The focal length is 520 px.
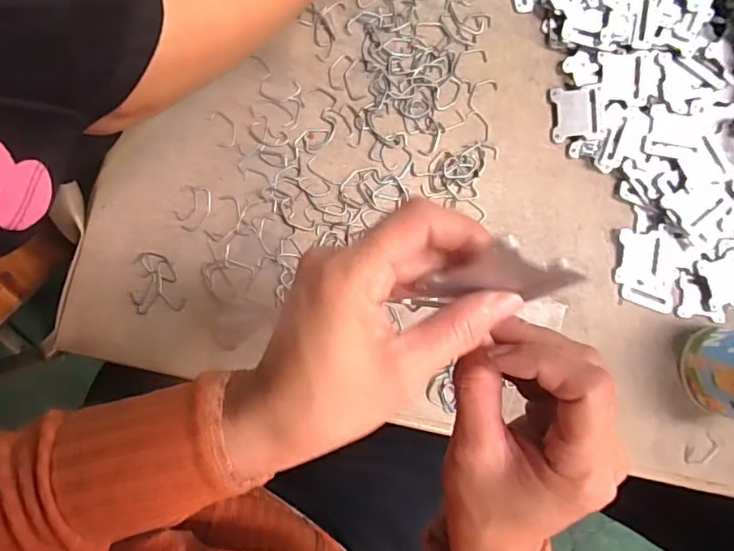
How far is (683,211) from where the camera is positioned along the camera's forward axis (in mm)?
503

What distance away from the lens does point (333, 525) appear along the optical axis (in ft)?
1.695

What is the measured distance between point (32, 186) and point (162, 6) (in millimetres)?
86

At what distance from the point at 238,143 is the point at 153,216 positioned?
0.301 ft

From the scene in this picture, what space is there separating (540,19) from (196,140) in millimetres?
335

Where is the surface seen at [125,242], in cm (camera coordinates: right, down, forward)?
(-19.2, -2.7, 39.2)

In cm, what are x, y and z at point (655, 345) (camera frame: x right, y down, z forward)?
(26.3, 6.2, 53.0)

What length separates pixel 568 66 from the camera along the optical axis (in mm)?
493

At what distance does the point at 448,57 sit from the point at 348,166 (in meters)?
0.136

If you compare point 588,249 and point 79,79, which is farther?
point 588,249

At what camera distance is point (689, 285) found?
530 mm

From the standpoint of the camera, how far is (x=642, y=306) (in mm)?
521

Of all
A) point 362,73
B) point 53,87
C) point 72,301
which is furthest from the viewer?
point 362,73

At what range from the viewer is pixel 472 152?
0.470 meters

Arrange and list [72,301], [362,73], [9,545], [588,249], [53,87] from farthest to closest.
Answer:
[588,249], [362,73], [72,301], [9,545], [53,87]

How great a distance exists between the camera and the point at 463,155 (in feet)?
1.533

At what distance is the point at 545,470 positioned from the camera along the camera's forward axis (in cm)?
22.5

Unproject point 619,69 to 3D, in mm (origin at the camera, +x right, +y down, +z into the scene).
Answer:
(223, -188, 489)

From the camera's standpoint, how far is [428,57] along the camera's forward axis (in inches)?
18.09

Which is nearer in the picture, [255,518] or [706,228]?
[255,518]

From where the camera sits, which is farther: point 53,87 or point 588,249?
point 588,249

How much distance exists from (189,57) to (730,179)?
49.2 cm

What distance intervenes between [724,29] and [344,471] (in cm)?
52.9
